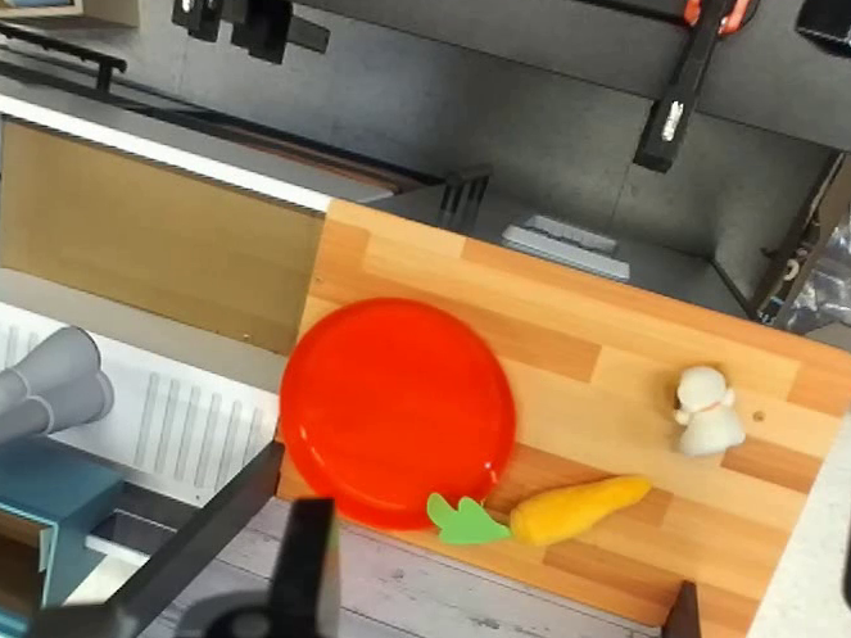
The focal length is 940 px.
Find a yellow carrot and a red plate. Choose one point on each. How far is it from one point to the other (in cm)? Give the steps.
Yellow carrot: pixel (580, 510), depth ≈ 69.3 cm
Red plate: pixel (398, 408), depth ≈ 72.1 cm
Difference across the image ≈ 15.5 cm
Depth difference = 72.1 - 69.3 = 2.8 cm
Total distance = √(difference across the image² + depth difference²) = √(15.5² + 2.8²) = 15.8 cm
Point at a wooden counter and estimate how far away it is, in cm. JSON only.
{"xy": [619, 344], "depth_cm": 67.8}
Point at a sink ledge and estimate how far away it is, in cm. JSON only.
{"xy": [188, 442], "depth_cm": 77.2}
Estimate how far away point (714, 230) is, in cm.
116.4
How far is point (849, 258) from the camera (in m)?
1.10
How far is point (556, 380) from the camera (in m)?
0.69
